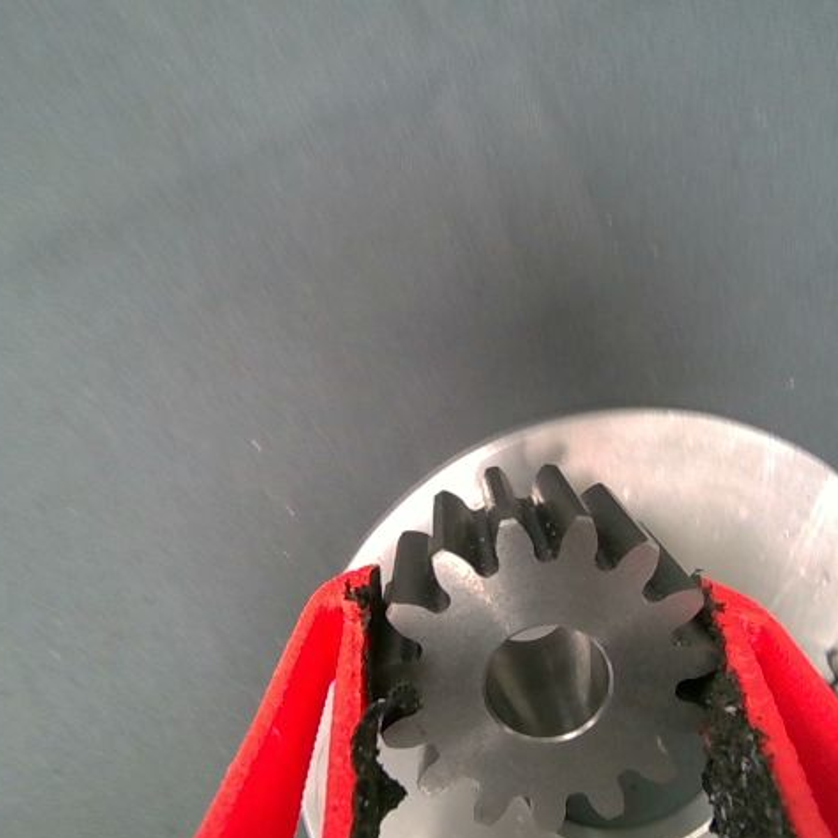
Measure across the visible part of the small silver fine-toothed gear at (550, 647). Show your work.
Real span ~ 3.5 cm
Edge pixels: (421, 647), (715, 647)
Span in the image = 715 - 421 = 294 px
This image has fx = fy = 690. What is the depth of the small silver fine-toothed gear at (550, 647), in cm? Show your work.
Distance from the camera = focal length * real span / span in the image = 690 * 3.5 / 294 = 8.2 cm
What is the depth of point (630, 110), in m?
0.14
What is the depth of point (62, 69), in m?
0.13
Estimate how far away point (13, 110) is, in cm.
13.2
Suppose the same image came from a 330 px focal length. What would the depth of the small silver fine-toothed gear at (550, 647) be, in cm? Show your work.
Distance from the camera = focal length * real span / span in the image = 330 * 3.5 / 294 = 3.9 cm
